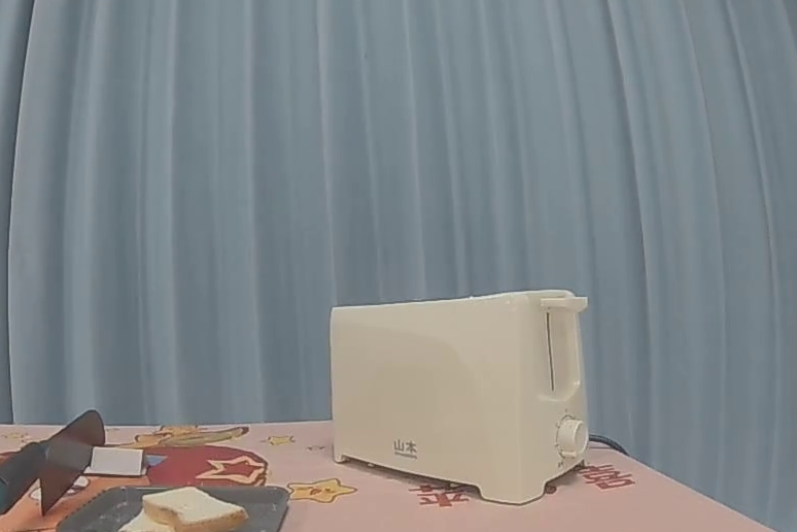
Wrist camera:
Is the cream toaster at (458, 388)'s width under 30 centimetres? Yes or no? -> Yes.
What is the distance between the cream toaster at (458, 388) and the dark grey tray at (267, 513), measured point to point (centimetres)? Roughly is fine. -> Approximately 18 centimetres.
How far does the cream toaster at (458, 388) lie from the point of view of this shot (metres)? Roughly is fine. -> Approximately 0.41 metres.
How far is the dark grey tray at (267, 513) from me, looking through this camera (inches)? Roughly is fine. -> Approximately 15 inches.
